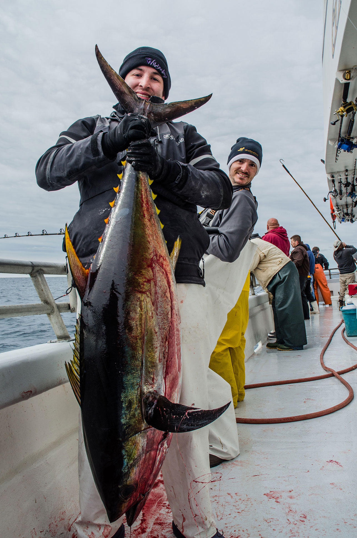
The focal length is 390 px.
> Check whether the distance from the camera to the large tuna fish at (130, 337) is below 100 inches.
Yes
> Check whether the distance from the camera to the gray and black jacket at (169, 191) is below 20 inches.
No
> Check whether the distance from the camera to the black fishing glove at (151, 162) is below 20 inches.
No
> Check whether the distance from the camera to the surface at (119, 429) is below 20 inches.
No
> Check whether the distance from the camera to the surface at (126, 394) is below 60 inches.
Yes
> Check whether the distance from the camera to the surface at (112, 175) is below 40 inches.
No
